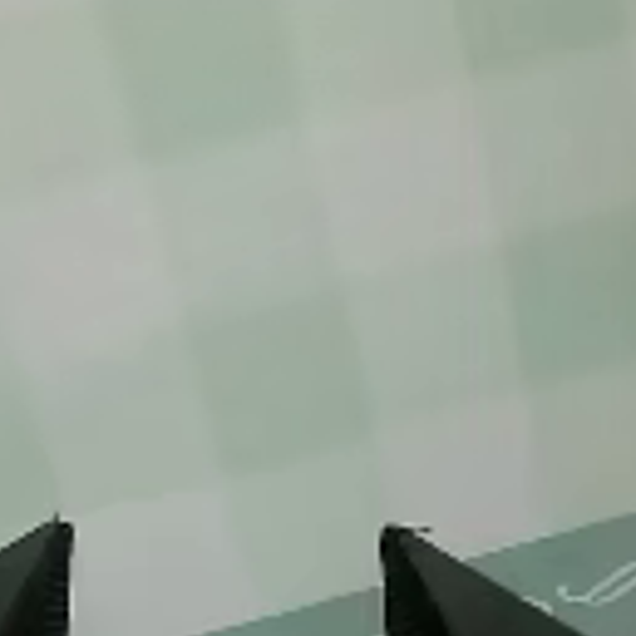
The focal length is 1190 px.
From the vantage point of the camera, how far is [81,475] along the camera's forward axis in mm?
280

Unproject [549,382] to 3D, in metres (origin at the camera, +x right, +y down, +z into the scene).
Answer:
(0.057, 0.016, 0.297)

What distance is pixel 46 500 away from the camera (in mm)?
279

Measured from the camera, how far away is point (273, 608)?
29.4cm

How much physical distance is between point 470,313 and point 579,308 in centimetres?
2.7

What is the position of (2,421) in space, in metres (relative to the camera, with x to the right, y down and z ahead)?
(-0.074, 0.024, 0.274)

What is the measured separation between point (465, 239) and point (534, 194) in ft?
0.064

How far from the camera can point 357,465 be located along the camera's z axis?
11.48 inches

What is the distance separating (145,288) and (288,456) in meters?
0.054

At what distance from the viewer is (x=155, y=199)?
0.271 m

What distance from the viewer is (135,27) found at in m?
0.264

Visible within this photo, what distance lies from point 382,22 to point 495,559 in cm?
13.5

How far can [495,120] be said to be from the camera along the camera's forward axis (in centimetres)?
28.3

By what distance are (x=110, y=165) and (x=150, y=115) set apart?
0.047 feet

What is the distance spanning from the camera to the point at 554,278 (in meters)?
0.292

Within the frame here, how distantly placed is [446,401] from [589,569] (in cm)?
6.1

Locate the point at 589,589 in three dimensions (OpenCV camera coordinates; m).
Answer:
(0.070, 0.071, 0.309)

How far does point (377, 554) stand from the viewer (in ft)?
0.973
